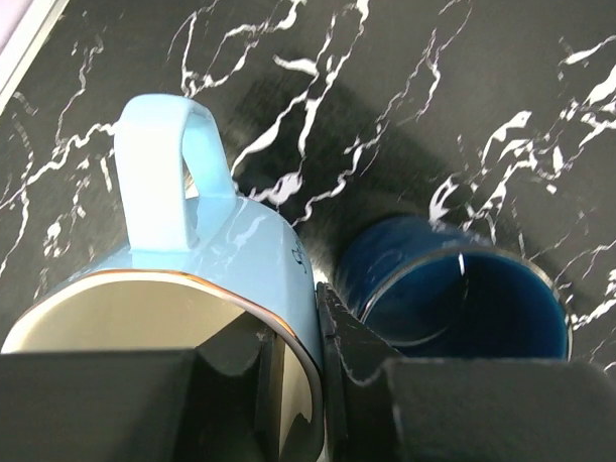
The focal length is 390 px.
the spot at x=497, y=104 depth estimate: 21.3 cm.
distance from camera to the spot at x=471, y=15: 20.3 cm.
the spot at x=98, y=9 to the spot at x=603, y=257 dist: 31.3 cm.
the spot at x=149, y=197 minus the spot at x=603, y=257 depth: -14.5 cm.
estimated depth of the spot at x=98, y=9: 19.5 cm.
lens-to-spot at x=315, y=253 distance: 22.6 cm.
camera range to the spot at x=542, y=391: 3.2 cm.
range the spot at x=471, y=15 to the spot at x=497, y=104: 4.8 cm.
